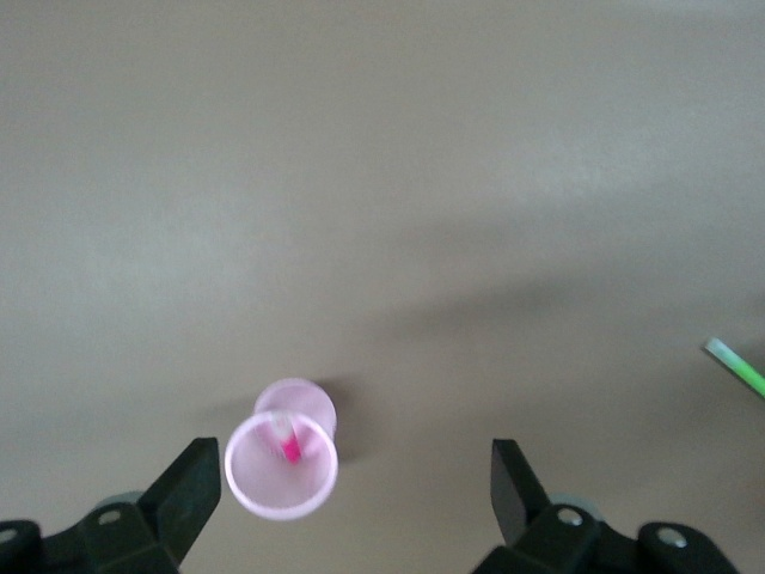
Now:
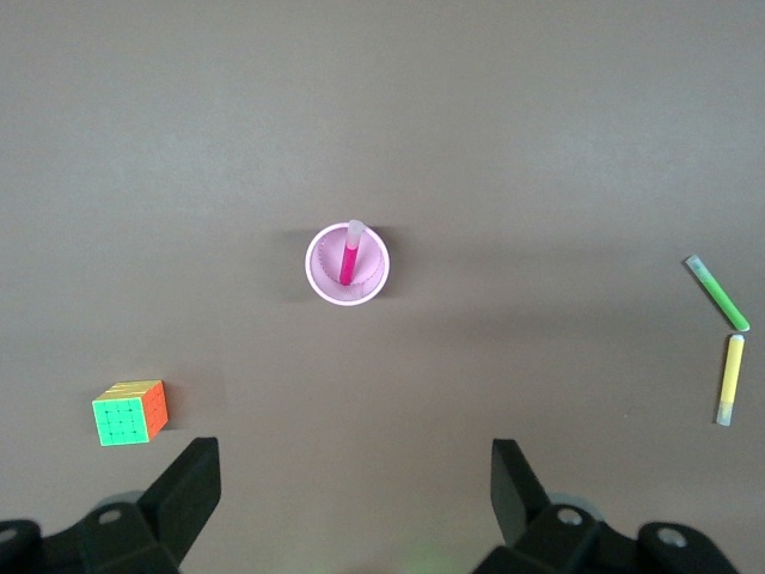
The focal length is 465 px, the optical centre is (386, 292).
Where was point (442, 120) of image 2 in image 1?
[377, 241]
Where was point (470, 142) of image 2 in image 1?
[416, 262]
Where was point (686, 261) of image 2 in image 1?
[706, 346]
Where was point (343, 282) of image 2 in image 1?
[291, 461]
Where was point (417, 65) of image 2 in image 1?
[333, 183]
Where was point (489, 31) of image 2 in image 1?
[413, 128]
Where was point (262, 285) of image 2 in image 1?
hidden
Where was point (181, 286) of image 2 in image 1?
[88, 501]
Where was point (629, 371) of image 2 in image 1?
[666, 491]
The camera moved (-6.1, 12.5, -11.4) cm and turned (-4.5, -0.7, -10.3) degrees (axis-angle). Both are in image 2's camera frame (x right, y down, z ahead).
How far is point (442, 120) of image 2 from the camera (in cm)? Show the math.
Match in image 1: (377, 241)
Lens distortion: small
Corrected for the turn = (377, 241) rotated by (4.5, 0.7, 10.3) degrees = (395, 204)
Shift in y = 204 - 120 = 84 px
Pixels from centre = 204 - 292 = -88 px
Depth = (focal length * move down - pixels from centre * move ahead) / shift = (465 * 12.5 - (-88) * (-11.4)) / 84 = (5812.5 - 1003.2) / 84 = 4809.3 / 84 = 57.3 cm
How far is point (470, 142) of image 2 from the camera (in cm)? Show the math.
Match in image 1: (416, 262)
Lens distortion: small
Corrected for the turn = (416, 262) rotated by (4.5, 0.7, 10.3) degrees = (430, 232)
Shift in y = 232 - 142 = 90 px
Pixels from centre = 232 - 292 = -60 px
Depth = (focal length * move down - pixels from centre * move ahead) / shift = (465 * 12.5 - (-60) * (-11.4)) / 90 = (5812.5 - 684) / 90 = 5128.5 / 90 = 57.0 cm
